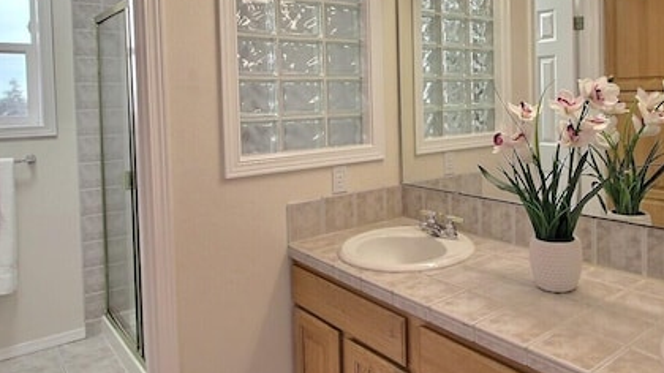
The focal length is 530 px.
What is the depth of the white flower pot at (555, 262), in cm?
139.4
